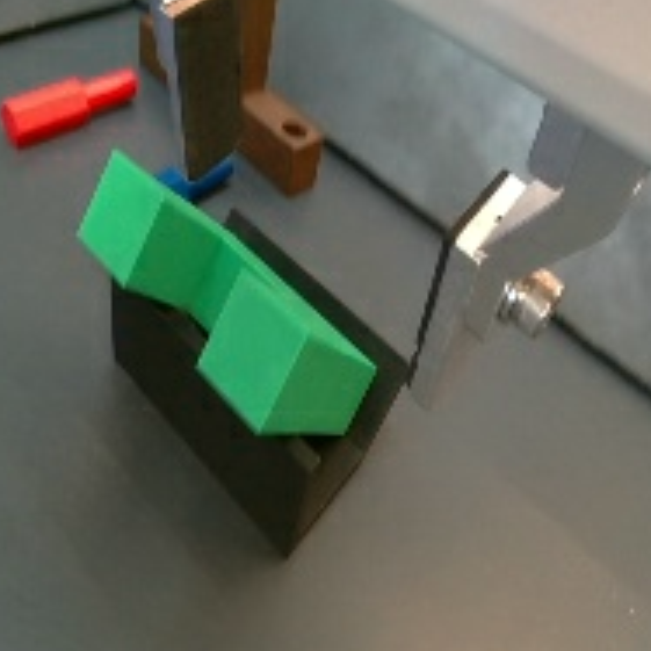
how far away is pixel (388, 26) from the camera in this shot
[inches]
17.4
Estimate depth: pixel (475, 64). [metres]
0.419
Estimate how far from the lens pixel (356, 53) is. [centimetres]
44.8
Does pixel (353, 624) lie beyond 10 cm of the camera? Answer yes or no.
yes
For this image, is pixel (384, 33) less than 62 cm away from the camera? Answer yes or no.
yes
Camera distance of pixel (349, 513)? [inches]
10.0
